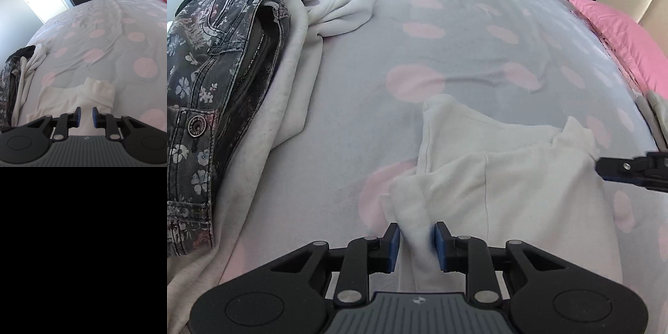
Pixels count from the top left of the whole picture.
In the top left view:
[request] What is the depth value of the polka-dot bedspread at (114, 54)? Report lengths in mm. No need to be exact.
[reply] 286 millimetres
[request] Report the depth value at point (55, 135). Report lengths in mm. No need to be exact.
[reply] 58 millimetres
[request] If you stretched a string from point (119, 117) straight to the polka-dot bedspread at (114, 54), how long would it be? Report lengths in mm. No need to be exact.
[reply] 193 millimetres
[request] I need to know: is point (92, 62) over 530 millimetres from the camera? Answer yes or no.
[reply] No
[request] How far does the camera sit from point (119, 117)? Report lengths in mm. No need to be exact.
[reply] 187 millimetres
